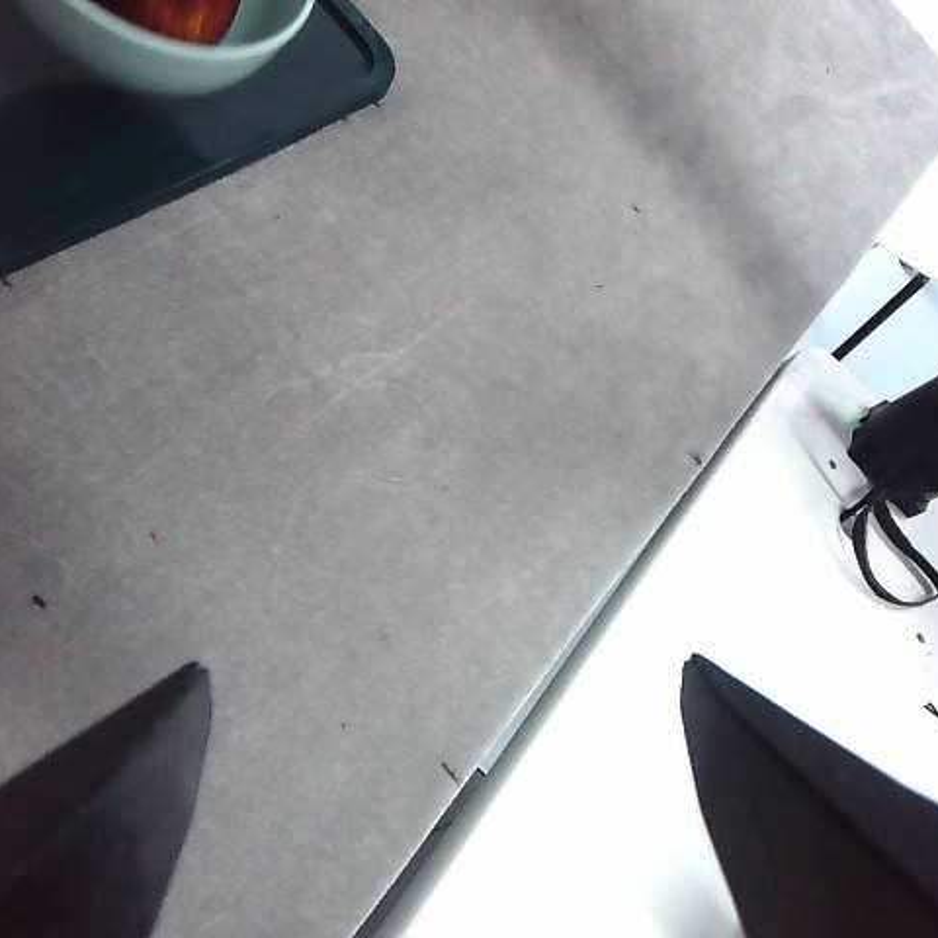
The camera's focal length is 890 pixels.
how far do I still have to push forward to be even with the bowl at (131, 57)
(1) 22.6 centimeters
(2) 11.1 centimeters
1
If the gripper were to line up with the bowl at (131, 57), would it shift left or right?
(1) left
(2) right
1
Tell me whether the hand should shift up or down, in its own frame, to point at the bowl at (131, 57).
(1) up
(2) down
1
